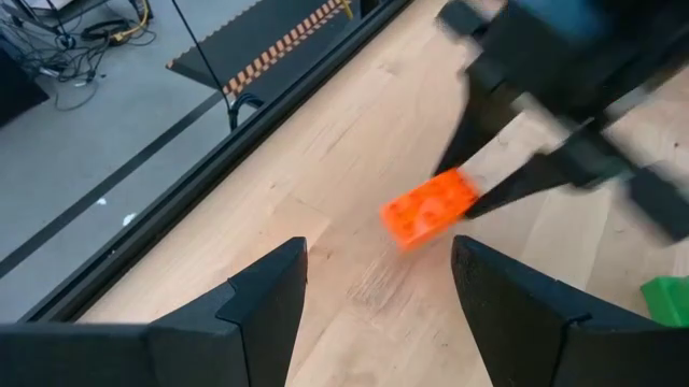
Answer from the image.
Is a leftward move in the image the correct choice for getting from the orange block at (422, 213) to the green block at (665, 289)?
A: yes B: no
B: no

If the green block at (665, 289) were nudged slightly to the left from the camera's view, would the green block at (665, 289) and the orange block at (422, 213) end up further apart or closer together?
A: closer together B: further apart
A: closer together

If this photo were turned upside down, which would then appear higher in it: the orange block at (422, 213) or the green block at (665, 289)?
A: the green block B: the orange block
A: the green block

